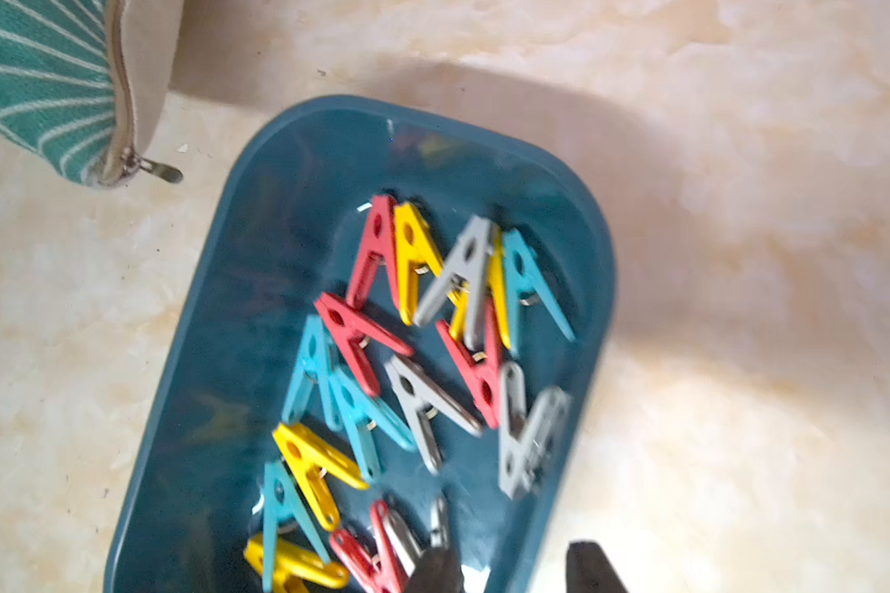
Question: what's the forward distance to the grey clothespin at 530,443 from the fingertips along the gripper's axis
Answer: 9.7 cm.

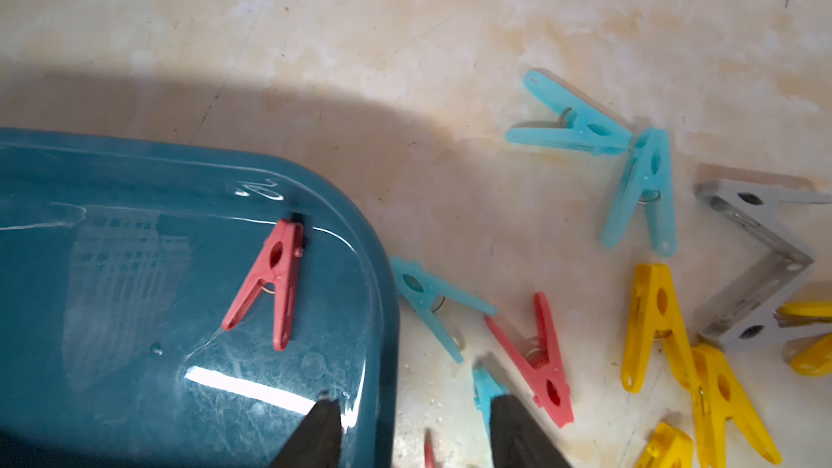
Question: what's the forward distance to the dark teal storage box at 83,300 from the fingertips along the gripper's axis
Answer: 7.3 cm.

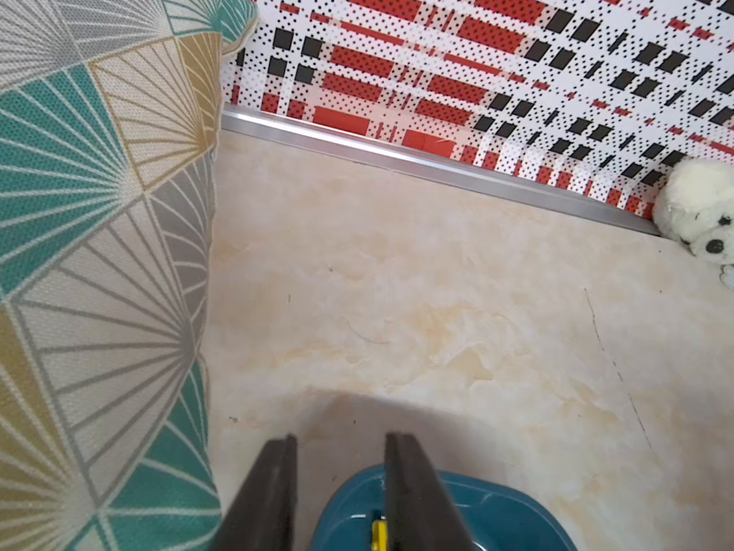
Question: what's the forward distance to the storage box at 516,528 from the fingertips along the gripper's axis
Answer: 9.9 cm.

